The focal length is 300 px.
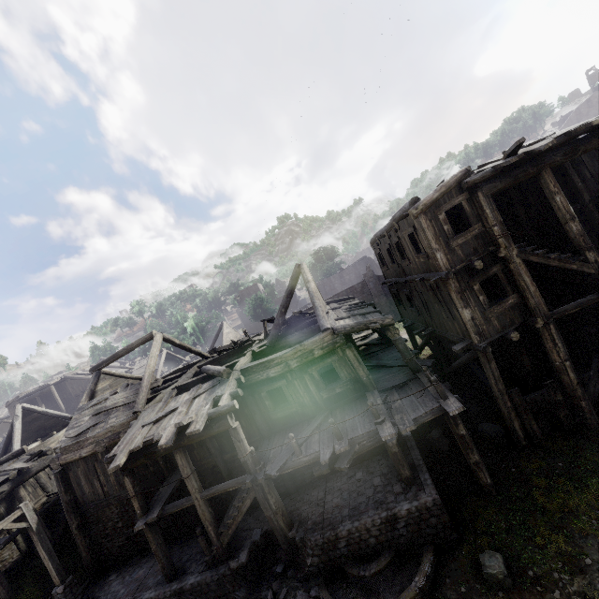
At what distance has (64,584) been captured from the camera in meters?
12.0

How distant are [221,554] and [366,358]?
34.1 feet

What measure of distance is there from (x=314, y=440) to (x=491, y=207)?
10.5 meters

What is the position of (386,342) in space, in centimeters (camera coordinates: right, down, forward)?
(486, 239, 1680)

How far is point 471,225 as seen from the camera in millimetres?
10852

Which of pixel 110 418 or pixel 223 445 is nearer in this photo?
pixel 223 445

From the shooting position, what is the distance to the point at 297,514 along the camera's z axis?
37.5 ft

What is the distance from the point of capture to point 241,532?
12.0 meters

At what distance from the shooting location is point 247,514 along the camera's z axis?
12.9 meters

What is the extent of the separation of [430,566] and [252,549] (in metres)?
6.23

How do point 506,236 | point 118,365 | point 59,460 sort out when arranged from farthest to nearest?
point 118,365
point 59,460
point 506,236

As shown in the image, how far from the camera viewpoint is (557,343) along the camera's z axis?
10383mm

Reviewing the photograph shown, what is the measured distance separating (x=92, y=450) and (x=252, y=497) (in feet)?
26.8

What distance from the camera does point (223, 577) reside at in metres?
10.3

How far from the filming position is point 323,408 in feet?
41.0

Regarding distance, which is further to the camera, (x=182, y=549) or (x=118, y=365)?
(x=118, y=365)

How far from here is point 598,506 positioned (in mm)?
8203

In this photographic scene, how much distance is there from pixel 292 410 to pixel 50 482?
19328mm

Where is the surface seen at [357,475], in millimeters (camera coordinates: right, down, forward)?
(2306, 6954, 11805)

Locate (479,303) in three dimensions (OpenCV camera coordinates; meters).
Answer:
(6.52, 0.15, 10.84)

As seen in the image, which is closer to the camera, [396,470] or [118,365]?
[396,470]

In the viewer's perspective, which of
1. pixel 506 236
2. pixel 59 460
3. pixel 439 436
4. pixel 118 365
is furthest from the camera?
pixel 118 365

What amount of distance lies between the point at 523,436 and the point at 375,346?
27.2 feet
